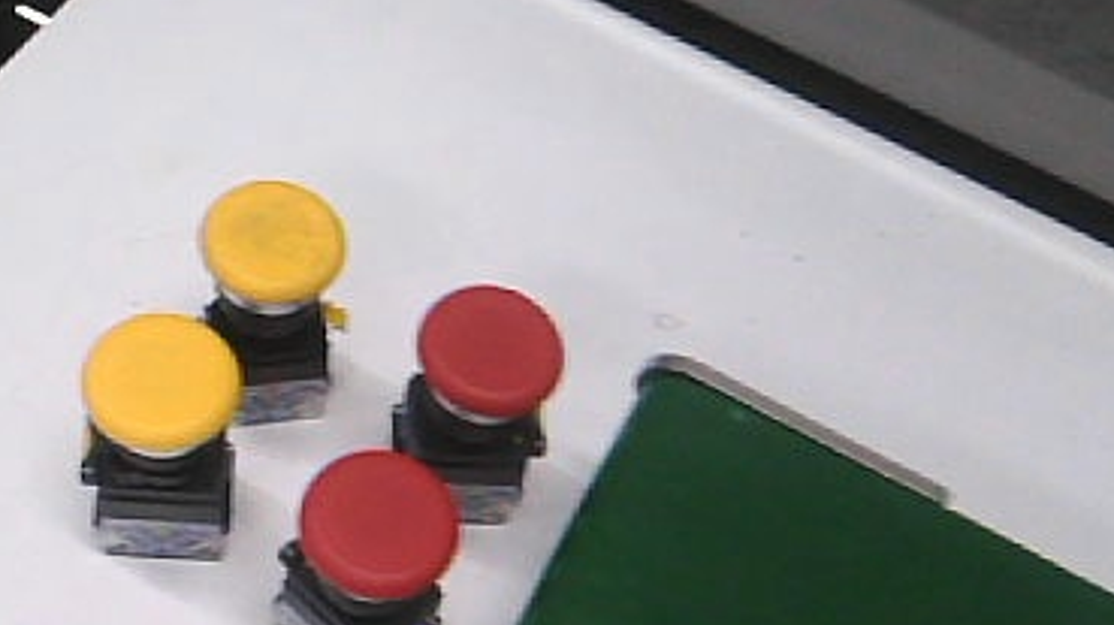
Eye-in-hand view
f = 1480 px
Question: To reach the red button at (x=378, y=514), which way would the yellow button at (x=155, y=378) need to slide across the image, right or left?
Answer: right

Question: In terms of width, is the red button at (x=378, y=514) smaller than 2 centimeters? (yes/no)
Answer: no

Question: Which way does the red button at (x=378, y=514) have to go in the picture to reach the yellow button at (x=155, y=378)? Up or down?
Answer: up

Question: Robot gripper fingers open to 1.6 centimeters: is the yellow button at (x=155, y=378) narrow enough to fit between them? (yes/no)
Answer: no

